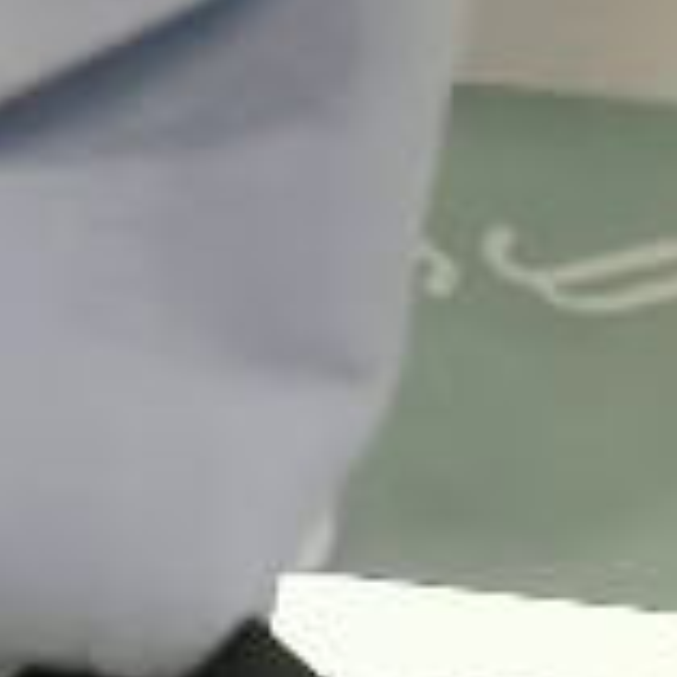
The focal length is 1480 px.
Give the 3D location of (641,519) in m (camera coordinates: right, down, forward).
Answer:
(0.036, 0.022, 0.182)

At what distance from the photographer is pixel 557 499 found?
18.0 cm

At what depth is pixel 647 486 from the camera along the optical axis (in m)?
0.18

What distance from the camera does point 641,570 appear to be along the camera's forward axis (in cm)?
18.6

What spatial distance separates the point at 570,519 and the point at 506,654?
2.1 centimetres

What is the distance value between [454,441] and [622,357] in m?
0.02

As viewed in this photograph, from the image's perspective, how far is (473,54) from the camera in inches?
6.06

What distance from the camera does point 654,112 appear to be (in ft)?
0.52

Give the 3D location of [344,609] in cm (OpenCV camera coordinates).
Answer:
(0.1, 3.4, 18.4)

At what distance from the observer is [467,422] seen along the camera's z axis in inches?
6.85

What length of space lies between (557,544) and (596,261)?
0.04 metres

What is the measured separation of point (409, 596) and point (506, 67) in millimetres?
67

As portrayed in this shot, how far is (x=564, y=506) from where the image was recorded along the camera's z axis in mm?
180

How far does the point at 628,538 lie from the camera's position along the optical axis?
183 mm

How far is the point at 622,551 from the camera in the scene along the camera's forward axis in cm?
18.4

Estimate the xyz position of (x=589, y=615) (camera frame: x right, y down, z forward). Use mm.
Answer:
(31, 34, 189)

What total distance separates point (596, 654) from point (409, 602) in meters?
0.03
